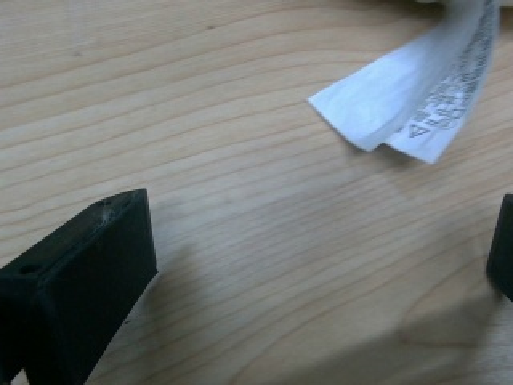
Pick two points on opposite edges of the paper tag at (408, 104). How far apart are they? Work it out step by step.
Physical size ≈ 5.1 cm
Opposite edges: (352, 143), (492, 47)
Apparent size = √((492 - 352)² + (143 - 47)²) = 170 px
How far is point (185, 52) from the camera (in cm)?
13.8
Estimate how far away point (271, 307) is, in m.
0.10
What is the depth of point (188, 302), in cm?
9.6
